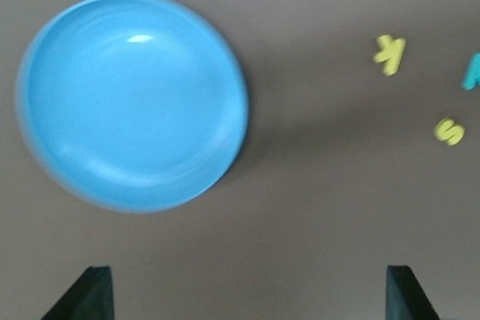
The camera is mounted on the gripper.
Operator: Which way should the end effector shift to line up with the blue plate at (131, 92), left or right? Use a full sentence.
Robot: To center on the blue plate at (131, 92), the arm must translate left.
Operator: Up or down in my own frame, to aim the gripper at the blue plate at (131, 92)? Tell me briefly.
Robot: You'd move up.
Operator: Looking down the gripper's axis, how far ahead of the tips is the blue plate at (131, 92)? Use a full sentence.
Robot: The forward offset of the blue plate at (131, 92) from the gripper's fingertips along the approach axis is 26.2 centimetres.
